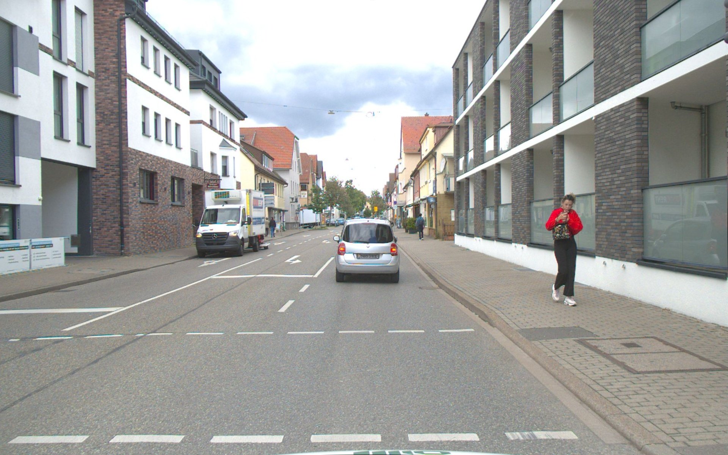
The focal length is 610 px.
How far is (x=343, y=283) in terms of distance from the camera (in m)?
15.2

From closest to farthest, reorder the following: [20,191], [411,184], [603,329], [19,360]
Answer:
[19,360] → [603,329] → [20,191] → [411,184]

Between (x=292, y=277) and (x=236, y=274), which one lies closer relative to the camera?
(x=292, y=277)

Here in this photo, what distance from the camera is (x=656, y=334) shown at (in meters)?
7.37

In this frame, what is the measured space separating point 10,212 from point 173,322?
13718mm

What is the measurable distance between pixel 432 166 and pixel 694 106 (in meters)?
34.2

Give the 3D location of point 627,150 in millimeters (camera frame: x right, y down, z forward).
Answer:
(4574, -1241, 10882)

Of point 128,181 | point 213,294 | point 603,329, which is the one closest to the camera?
point 603,329

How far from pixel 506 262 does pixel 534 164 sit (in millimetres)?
3362

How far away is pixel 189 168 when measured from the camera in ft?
113

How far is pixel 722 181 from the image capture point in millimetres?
8140

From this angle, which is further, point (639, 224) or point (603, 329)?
point (639, 224)

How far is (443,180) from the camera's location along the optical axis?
4207 centimetres

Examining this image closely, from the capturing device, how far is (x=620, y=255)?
11246 millimetres

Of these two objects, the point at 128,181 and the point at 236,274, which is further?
the point at 128,181

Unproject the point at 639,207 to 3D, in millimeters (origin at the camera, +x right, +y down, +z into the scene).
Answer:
(4579, -254, 10391)

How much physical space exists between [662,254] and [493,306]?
2.80 meters

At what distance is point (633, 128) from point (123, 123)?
2125cm

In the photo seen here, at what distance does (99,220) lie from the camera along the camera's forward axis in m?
25.6

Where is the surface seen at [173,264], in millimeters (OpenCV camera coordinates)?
(-7691, 1493, 23900)

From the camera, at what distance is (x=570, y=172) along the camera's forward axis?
15018 mm

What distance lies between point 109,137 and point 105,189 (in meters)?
2.08

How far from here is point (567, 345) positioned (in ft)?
23.1
